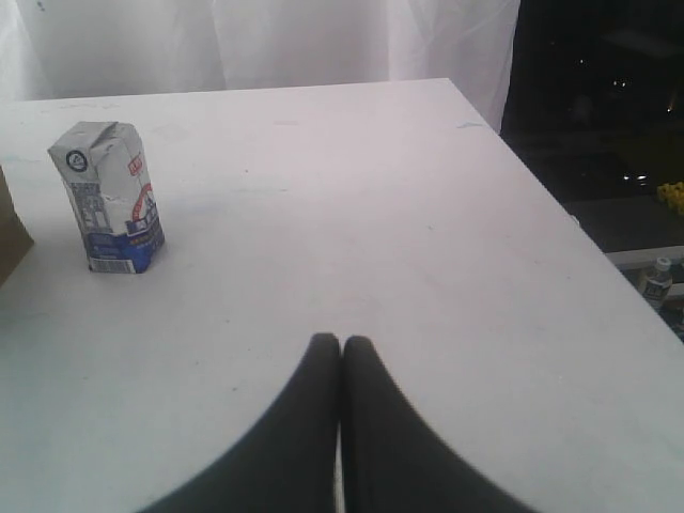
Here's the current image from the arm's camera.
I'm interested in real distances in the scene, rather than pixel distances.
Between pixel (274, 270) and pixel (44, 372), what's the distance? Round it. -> 16cm
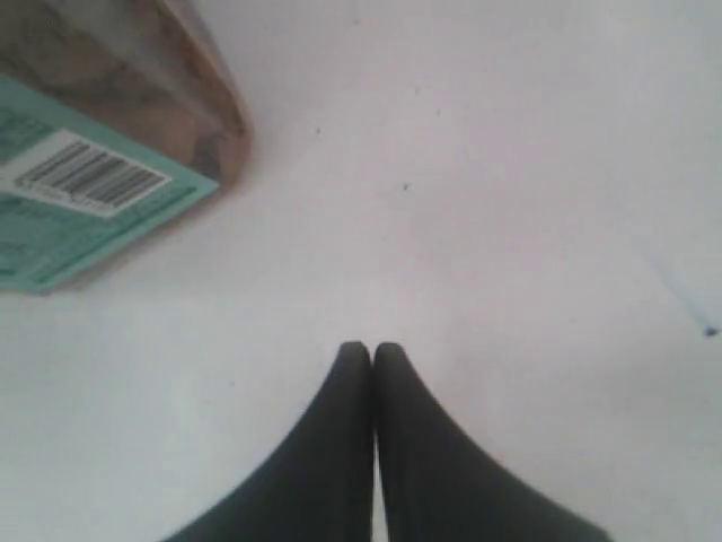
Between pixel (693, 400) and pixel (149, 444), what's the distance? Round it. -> 15cm
